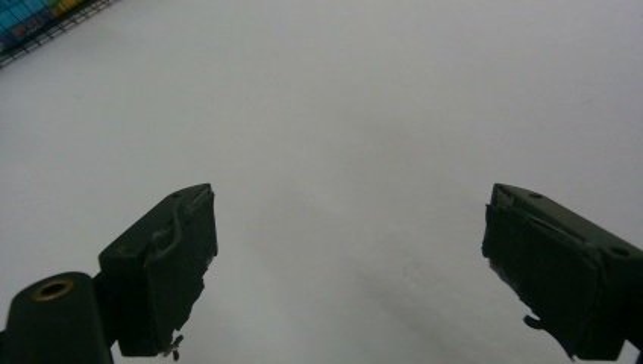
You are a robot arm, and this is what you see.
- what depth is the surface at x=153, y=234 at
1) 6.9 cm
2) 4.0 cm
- 1
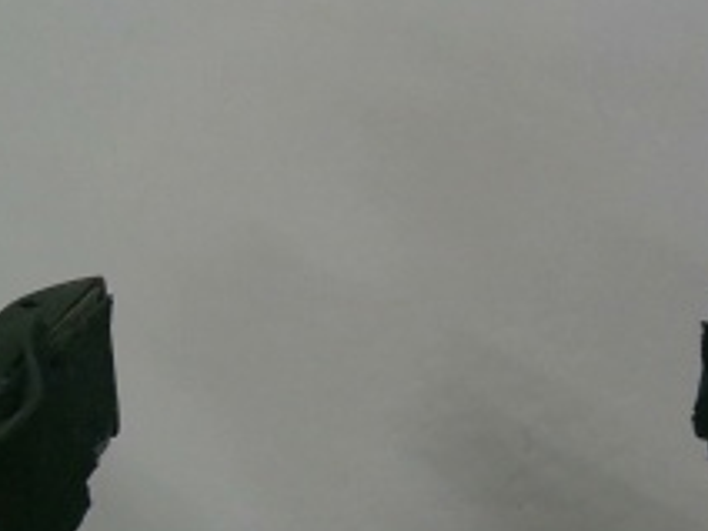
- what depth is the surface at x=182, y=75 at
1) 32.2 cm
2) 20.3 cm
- 2
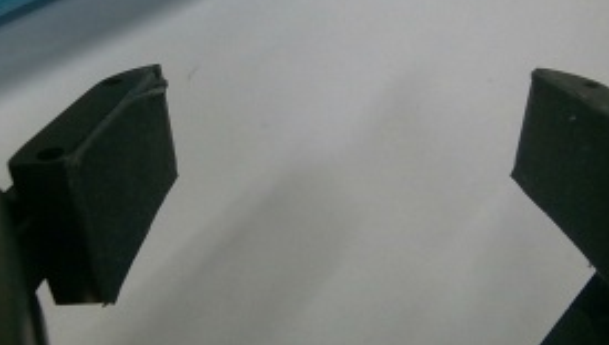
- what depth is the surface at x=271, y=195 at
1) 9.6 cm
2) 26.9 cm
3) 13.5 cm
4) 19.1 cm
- 3
